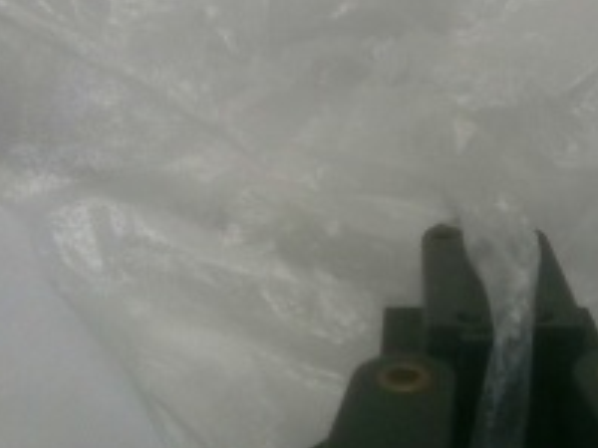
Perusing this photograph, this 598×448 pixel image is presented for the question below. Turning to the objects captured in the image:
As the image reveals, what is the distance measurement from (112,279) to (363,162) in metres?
0.047

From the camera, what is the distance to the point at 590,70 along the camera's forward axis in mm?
117

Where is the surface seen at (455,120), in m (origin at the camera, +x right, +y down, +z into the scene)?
(0.029, -0.019, 0.119)

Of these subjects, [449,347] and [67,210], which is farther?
[67,210]

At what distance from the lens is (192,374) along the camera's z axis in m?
0.106

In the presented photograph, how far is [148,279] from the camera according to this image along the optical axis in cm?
11.6

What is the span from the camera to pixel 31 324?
14.1 centimetres

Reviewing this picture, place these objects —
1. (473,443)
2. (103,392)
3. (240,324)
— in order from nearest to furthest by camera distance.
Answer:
(473,443), (240,324), (103,392)

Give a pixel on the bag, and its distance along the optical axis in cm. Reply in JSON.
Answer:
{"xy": [387, 64], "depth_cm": 12.8}

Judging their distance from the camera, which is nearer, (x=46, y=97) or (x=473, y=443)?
(x=473, y=443)

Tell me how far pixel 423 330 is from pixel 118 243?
61mm

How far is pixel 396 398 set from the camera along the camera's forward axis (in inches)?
2.60

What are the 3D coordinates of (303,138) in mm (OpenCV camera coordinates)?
(1, -16, 125)

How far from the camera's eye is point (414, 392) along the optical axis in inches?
2.63

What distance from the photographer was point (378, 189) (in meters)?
0.117

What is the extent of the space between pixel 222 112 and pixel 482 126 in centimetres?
5.0

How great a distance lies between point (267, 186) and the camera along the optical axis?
0.120 m
